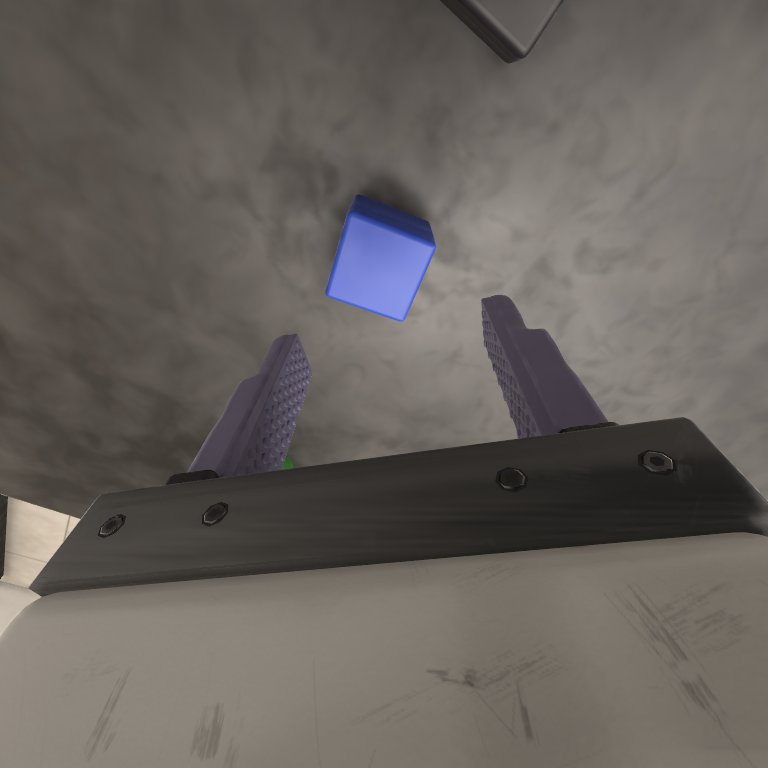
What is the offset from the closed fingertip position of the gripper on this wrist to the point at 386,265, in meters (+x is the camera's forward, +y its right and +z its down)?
(0.054, -0.001, -0.046)

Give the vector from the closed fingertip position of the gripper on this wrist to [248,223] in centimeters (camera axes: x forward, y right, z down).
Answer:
(9.0, -9.0, -8.5)

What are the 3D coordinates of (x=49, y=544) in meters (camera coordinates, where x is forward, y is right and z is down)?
(1.913, -1.700, 0.816)

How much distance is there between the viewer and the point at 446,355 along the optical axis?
0.297 m

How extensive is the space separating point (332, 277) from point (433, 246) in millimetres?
58

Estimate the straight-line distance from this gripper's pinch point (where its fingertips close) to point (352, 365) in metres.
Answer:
0.156

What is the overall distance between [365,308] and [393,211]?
6.0 centimetres

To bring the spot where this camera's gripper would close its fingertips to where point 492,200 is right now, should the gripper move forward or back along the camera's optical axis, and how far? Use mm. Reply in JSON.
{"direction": "forward", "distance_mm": 79}

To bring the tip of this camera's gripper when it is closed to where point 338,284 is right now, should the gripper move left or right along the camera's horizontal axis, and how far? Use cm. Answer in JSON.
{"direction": "left", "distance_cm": 2.8}

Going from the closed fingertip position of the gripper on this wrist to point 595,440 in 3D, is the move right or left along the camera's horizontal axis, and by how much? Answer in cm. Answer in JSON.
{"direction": "right", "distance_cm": 3.1}

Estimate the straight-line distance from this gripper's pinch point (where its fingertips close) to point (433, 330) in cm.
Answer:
13.9

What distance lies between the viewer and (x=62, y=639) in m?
0.052

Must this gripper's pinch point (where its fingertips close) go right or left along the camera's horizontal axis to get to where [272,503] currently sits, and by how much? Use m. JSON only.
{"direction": "left", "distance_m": 0.022}

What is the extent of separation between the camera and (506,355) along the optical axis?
108 mm

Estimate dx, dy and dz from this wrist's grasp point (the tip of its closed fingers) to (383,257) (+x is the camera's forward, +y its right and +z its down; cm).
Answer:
(5.1, -0.3, -5.0)

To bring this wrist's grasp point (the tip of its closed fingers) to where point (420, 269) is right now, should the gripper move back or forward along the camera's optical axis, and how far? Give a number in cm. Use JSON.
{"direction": "forward", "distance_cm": 5.5}

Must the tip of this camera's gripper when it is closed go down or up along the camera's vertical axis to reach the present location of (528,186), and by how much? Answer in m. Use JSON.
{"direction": "up", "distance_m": 0.100}

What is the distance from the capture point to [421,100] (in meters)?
0.202

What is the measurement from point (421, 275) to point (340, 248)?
0.046m

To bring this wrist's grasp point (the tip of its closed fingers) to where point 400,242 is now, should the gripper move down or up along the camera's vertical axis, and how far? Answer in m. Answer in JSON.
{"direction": "up", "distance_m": 0.056}
